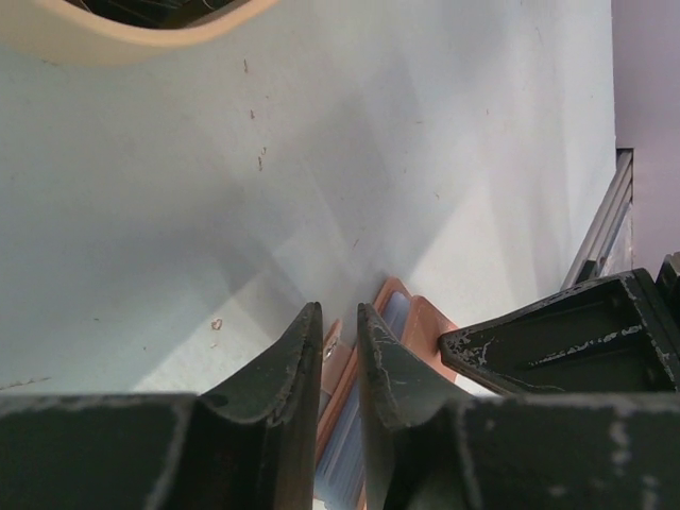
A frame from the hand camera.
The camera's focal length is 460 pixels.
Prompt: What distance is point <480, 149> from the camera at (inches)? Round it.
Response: 11 in.

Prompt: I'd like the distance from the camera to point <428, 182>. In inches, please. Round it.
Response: 9 in.

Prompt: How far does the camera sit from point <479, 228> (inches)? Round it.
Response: 11 in.

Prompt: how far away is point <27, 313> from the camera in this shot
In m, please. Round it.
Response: 0.11 m.

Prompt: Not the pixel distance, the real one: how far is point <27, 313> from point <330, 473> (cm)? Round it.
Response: 14 cm.

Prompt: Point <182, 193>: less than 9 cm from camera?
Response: No.

